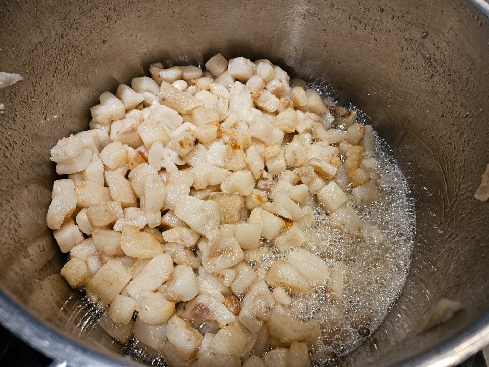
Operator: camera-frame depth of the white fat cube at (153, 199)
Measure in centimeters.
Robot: It's 20.0 cm away.
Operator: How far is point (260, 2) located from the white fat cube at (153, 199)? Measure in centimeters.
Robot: Roughly 13.3 cm in a straight line.
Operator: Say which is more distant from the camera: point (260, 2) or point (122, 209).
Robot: It's point (260, 2).
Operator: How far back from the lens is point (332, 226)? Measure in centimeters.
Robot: 22.2 cm or so.
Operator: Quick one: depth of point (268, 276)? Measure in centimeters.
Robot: 20.0 cm or so.
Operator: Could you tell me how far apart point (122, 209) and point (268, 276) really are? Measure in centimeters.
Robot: Roughly 7.7 cm.
